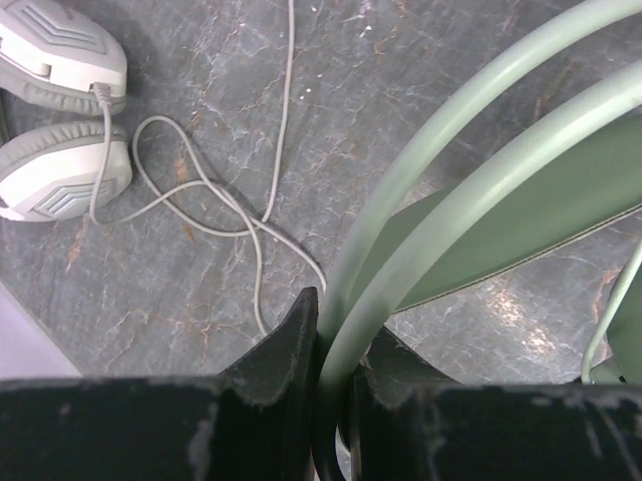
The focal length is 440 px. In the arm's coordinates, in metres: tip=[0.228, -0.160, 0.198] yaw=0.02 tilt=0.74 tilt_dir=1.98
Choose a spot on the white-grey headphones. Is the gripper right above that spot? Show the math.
White-grey headphones: pixel (20, 45)
Going straight down, the gripper lands at: (418, 215)
Offset right in the picture ≈ -0.243 m
Offset up in the picture ≈ 0.118 m
Picture right, in the arm's axes = (cos(yaw), sin(yaw)) = (cos(0.02), sin(0.02)) = (1.000, 0.020)
Picture up, in the arm's axes = (-sin(yaw), cos(yaw)) = (-0.020, 1.000)
Move = offset right * picture right + offset up * picture up = -0.243 * (1.000, 0.020) + 0.118 * (-0.020, 1.000) = (-0.245, 0.113) m
Target = tip + move = (0.228, -0.160) + (-0.245, 0.113) = (-0.017, -0.047) m
Length of the move = sqrt((-0.245)^2 + 0.113^2) = 0.270 m
Lined up (within 0.02 m)? 0.270 >= 0.02, so no
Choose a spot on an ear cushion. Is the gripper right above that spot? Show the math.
Ear cushion: pixel (49, 95)
Going straight down, the gripper lands at: (418, 215)
Offset right in the picture ≈ -0.234 m
Offset up in the picture ≈ 0.087 m
Picture right, in the arm's axes = (cos(yaw), sin(yaw)) = (cos(0.02), sin(0.02)) = (1.000, 0.020)
Picture up, in the arm's axes = (-sin(yaw), cos(yaw)) = (-0.020, 1.000)
Move = offset right * picture right + offset up * picture up = -0.234 * (1.000, 0.020) + 0.087 * (-0.020, 1.000) = (-0.236, 0.082) m
Target = tip + move = (0.228, -0.160) + (-0.236, 0.082) = (-0.008, -0.078) m
Length of the move = sqrt((-0.236)^2 + 0.082^2) = 0.250 m
Lined up (within 0.02 m)? 0.250 >= 0.02, so no
